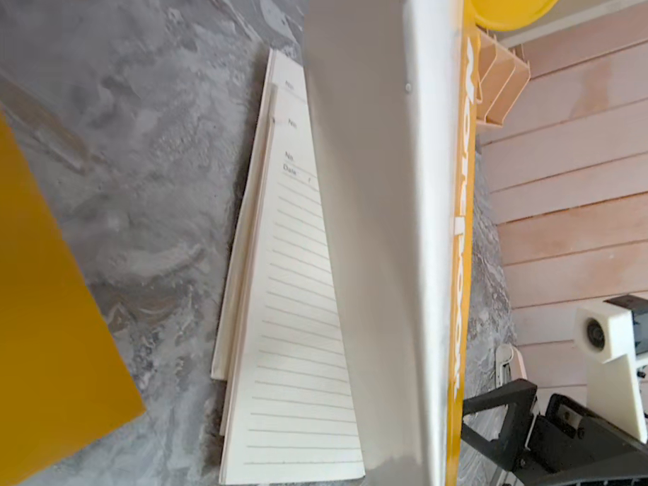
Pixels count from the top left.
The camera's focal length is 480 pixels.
camera-to-point at <222, 470> distance - 255 millimetres
Distance (the point at <609, 35>, the point at <66, 410>) - 700 millimetres
the point at <609, 35> or the point at <240, 184> farther away - The point at <609, 35>
the point at <530, 390> distance to camera - 325 millimetres
the point at <233, 380> z-depth - 270 millimetres
camera range to the point at <320, 279> - 327 millimetres
